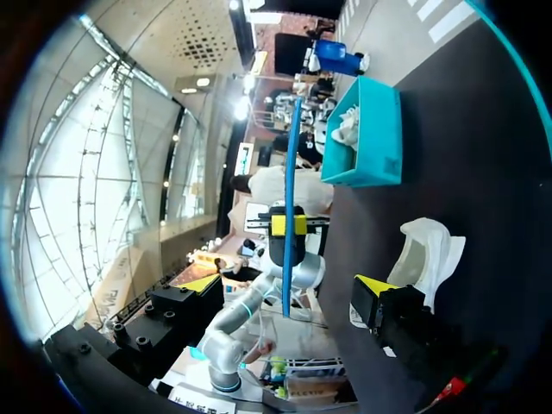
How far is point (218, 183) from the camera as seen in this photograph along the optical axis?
294.22 inches

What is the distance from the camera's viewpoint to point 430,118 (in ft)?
0.91

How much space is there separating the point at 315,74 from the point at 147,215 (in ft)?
22.05

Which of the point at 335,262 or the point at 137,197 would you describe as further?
the point at 137,197

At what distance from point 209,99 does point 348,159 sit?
22.604 feet

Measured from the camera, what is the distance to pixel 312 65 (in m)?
2.27

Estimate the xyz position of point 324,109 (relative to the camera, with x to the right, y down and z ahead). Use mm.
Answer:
(872, -2441, 3795)

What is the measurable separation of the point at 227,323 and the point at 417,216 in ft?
2.10

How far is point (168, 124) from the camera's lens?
452.4 cm

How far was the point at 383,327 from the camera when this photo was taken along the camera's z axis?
0.218 feet

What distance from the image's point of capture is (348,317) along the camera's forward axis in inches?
22.23

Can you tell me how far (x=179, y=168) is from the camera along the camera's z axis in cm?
549.8

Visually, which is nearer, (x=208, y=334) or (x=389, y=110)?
(x=389, y=110)

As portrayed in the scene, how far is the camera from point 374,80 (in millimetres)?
377

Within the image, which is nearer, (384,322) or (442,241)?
(384,322)

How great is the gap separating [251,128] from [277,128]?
110.3cm

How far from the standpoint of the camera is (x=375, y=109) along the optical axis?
0.38 m

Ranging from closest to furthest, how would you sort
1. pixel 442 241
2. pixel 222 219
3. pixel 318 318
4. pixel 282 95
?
pixel 442 241
pixel 318 318
pixel 282 95
pixel 222 219

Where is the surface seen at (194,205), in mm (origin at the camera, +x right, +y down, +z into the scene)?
(-3717, -257, 6544)

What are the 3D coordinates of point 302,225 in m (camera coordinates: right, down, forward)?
(0.019, 0.018, 0.246)

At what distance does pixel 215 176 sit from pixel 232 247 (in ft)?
10.13

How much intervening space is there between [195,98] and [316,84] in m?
4.29

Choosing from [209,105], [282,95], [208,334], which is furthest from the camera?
[209,105]
